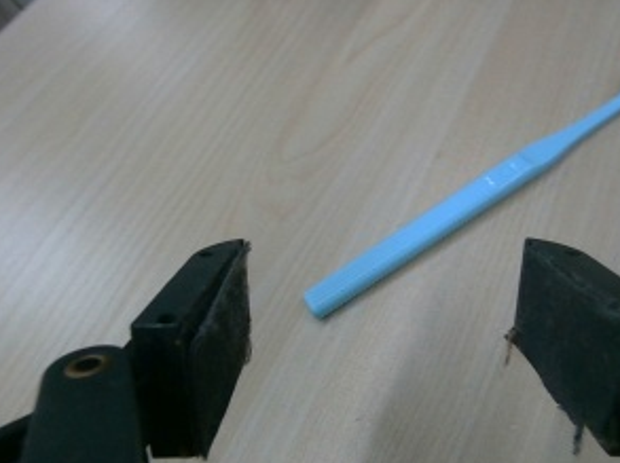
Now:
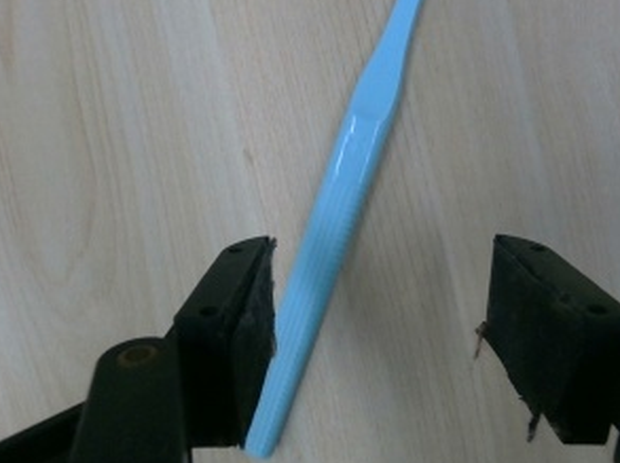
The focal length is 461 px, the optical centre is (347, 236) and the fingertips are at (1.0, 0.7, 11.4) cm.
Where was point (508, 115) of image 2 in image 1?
out of view
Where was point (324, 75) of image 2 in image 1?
[513, 135]
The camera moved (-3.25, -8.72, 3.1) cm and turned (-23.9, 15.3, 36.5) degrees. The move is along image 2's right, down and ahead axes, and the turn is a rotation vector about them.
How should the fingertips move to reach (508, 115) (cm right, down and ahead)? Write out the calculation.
In image 1: out of view, so can't triangulate
Estimated depth ≈ 12.6 cm
Right of the camera = (x - centre x) · depth / focal length = (508 - 347) · 12.6 / 461 = 4.4 cm
Down from the camera = (y - centre y) · depth / focal length = (115 - 236) · 12.6 / 461 = -3.3 cm
From the fingertips = (right, down, depth) - fingertips = (4.4, -3.3, 12.6) - (1.0, 0.7, 11.4) = (3.4, -4.0, 1.2) cm
Between the fingers? no
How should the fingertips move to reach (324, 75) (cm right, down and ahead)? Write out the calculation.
In image 1: (513, 135)
Lens distortion: small
Corrected for the turn = (513, 135) rotated by (23.9, -15.3, -36.5) degrees = (236, -142)
Parallax in y = -142 - 75 = -217 px
Pixels from centre = -142 - 236 = -378 px
Depth = (focal length · move down - pixels from centre · move ahead) / parallax = (461 · (-8.72) - (-378) · 3.1) / (-217) = (-4019.92 - (-1171.8)) / (-217) = -2848.12 / (-217) = 13.1 cm
Right of the camera = (x - centre x) · depth / focal length = (324 - 347) · 13.1 / 461 = -0.7 cm
Down from the camera = (y - centre y) · depth / focal length = (75 - 236) · 13.1 / 461 = -4.6 cm
From the fingertips = (right, down, depth) - fingertips = (-0.7, -4.6, 13.1) - (1.0, 0.7, 11.4) = (-1.7, -5.3, 1.7) cm
Between the fingers? no
